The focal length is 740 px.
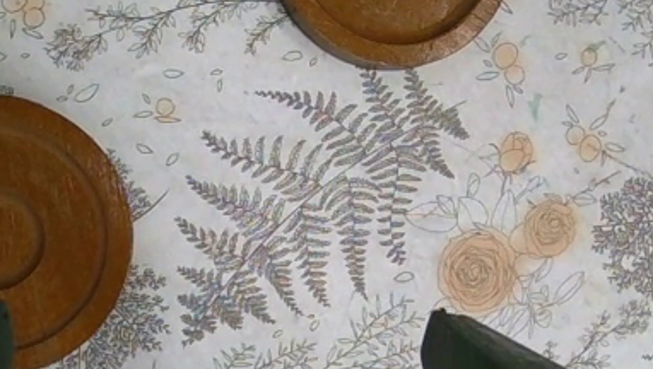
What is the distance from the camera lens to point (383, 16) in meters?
0.323

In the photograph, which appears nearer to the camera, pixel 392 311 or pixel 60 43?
pixel 60 43

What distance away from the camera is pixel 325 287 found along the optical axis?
323 mm

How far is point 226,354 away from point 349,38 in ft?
0.470

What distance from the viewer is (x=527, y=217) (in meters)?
0.355

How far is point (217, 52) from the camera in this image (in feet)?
1.011

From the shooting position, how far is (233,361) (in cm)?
31.0

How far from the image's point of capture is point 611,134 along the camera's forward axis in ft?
1.209

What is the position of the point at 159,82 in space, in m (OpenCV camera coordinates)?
(-0.069, -0.042, 0.300)

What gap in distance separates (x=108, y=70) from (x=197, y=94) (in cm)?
3.8

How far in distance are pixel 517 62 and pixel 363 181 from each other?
0.091 metres

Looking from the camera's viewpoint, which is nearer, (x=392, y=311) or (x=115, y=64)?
(x=115, y=64)

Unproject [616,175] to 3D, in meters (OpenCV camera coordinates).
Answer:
(0.135, -0.003, 0.370)

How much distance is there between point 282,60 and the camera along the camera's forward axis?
31.7 centimetres

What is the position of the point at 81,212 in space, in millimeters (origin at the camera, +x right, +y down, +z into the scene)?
(-98, 11, 282)

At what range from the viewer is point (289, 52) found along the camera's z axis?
318 millimetres

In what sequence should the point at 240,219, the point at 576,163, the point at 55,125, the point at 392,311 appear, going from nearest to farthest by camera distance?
the point at 55,125 < the point at 240,219 < the point at 392,311 < the point at 576,163

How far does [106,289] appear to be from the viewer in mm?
286

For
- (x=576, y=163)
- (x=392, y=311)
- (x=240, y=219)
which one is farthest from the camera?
(x=576, y=163)

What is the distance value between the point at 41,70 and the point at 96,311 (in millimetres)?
99

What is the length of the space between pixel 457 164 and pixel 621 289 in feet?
0.348

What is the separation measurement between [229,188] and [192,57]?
2.23 inches
